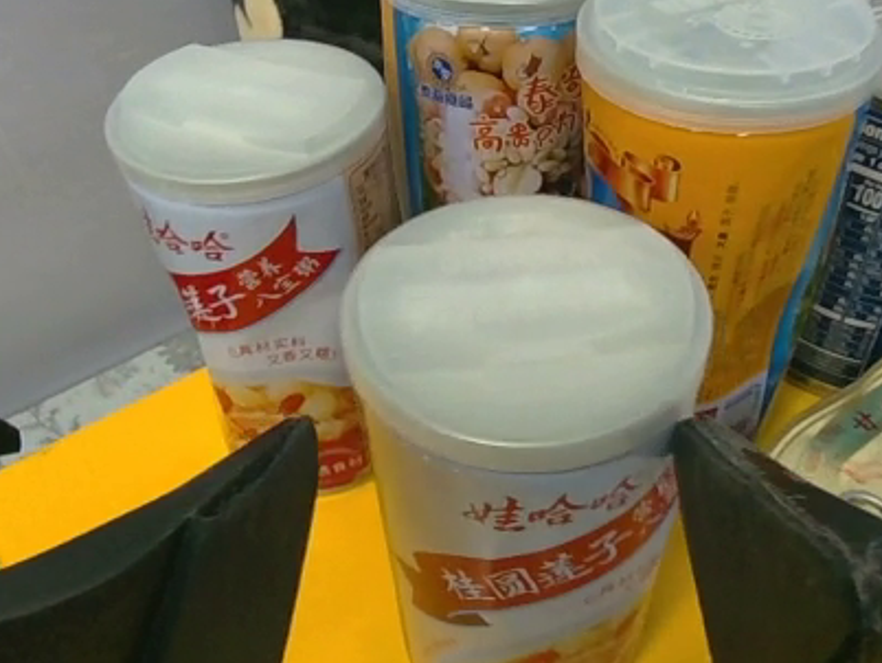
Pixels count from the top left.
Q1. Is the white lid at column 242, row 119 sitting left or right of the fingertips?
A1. left

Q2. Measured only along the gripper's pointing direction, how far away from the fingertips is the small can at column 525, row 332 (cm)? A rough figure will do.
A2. 1 cm

